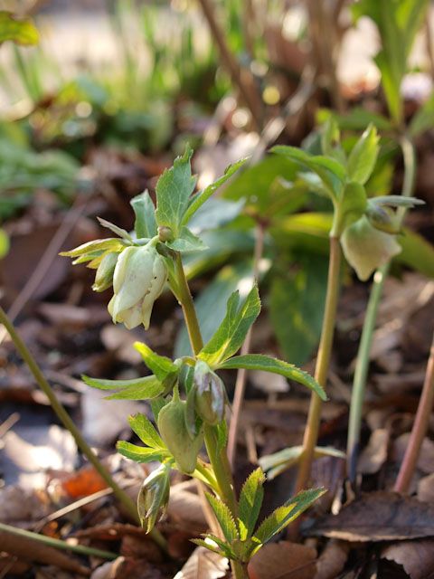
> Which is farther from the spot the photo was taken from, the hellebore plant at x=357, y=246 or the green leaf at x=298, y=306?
The green leaf
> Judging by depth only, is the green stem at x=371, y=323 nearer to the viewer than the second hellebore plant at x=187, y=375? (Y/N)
N
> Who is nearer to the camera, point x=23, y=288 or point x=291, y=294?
Point x=291, y=294
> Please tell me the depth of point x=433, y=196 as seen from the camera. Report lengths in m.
Approximately 1.143 m
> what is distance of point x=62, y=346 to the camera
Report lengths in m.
Approximately 1.027 m
